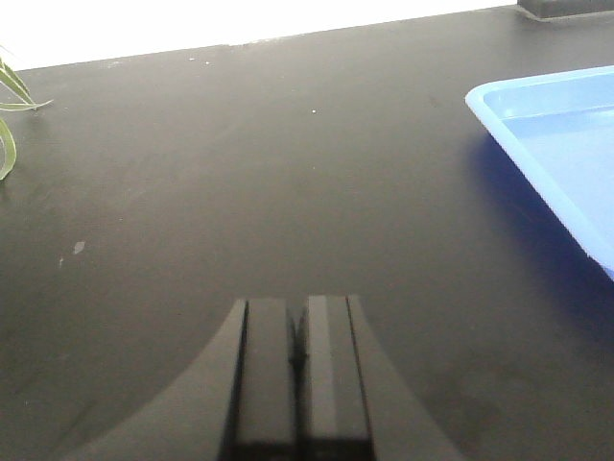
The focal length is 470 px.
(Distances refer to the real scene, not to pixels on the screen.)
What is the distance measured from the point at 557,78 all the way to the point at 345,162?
203 millimetres

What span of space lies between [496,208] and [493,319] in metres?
0.102

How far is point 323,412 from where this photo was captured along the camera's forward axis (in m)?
0.075

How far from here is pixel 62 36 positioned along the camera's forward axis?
74.2 cm

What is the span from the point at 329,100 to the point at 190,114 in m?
0.161

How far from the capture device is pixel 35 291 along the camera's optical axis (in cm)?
33.0

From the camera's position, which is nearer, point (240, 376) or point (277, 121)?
point (240, 376)

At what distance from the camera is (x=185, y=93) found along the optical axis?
0.600 metres

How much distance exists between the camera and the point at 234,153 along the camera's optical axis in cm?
45.7

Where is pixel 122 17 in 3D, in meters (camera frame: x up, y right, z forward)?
(0.294, -0.271, 0.728)

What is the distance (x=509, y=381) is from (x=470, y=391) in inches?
0.78

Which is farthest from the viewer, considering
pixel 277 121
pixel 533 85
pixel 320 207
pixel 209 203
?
pixel 277 121

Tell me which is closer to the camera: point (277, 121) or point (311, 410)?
point (311, 410)

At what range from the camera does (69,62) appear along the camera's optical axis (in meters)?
0.763

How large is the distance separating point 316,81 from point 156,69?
0.254 metres

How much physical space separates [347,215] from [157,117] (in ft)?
0.987

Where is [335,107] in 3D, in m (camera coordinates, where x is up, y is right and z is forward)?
(0.111, 0.040, 0.513)

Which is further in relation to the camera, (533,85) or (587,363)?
(533,85)

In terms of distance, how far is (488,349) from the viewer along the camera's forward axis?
24.8cm

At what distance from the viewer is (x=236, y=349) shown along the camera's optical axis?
0.091 metres

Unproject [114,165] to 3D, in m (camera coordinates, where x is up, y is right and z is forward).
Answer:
(0.043, -0.181, 0.466)

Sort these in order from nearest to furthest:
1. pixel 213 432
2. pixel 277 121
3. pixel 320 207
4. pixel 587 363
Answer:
pixel 213 432, pixel 587 363, pixel 320 207, pixel 277 121

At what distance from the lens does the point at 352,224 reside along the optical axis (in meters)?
0.345
